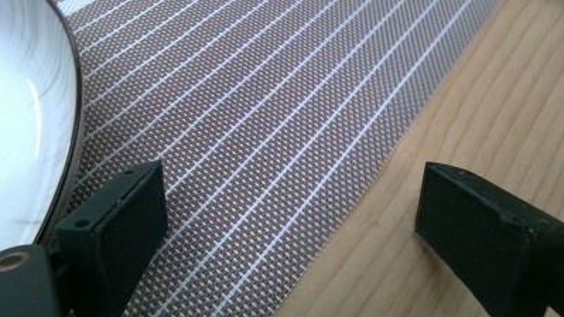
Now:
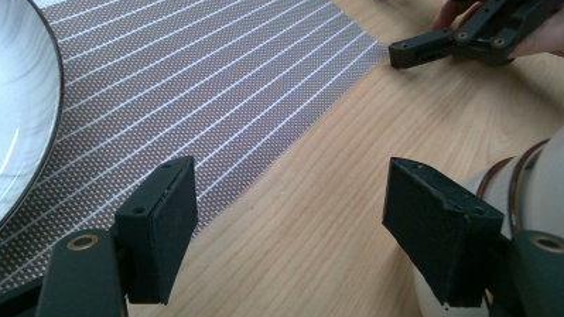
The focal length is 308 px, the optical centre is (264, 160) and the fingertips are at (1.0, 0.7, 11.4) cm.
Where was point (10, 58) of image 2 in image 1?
[31, 78]
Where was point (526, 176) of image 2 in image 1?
out of view
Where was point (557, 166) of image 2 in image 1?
out of view
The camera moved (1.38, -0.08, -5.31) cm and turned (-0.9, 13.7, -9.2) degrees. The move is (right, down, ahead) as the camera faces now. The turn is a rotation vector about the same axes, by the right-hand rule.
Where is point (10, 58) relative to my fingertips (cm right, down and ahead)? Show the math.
In image 1: (31, 78)
Lens distortion: small
Corrected for the turn = (31, 78) rotated by (0.9, -13.7, 9.2) degrees = (-92, -1)
Disparity in x = -92 - 10 = -102 px
Pixels from centre = -92 - 264 = -356 px
Depth = (focal length * move right - pixels from centre * move ahead) / disparity = (308 * 1.38 - (-356) * (-5.31)) / (-102) = (425.04 - 1890.36) / (-102) = -1465.32 / (-102) = 14.4 cm
Right of the camera = (x - centre x) * depth / focal length = (10 - 264) * 14.4 / 308 = -11.9 cm
Down from the camera = (y - centre y) * depth / focal length = (58 - 160) * 14.4 / 308 = -4.8 cm
Offset = (right, down, depth) - fingertips = (-11.9, -4.8, 14.4) - (1.0, 0.7, 11.4) = (-12.9, -5.5, 3.0) cm
Between the fingers? no
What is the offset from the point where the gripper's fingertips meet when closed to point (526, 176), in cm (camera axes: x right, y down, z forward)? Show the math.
In image 1: out of view, so can't triangulate
Estimated depth ~ 10.3 cm
Right of the camera ~ 8.9 cm
Down from the camera ~ 0.6 cm
Offset = (right, down, depth) - fingertips = (8.9, 0.6, 10.3) - (1.0, 0.7, 11.4) = (7.9, -0.1, -1.1) cm
Between the fingers? no
